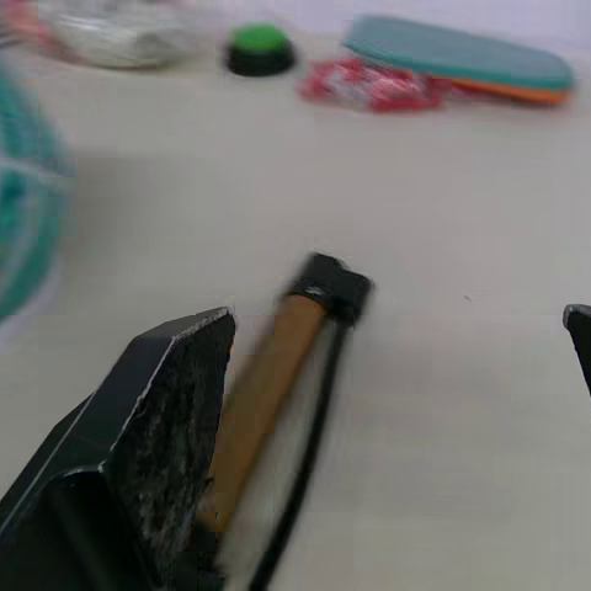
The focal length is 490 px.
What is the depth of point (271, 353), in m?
0.26
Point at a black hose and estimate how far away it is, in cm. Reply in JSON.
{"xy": [270, 560], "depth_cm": 19.2}
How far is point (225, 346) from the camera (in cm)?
9.9
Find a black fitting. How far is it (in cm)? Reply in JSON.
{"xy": [341, 289], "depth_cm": 29.4}
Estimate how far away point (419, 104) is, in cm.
49.1
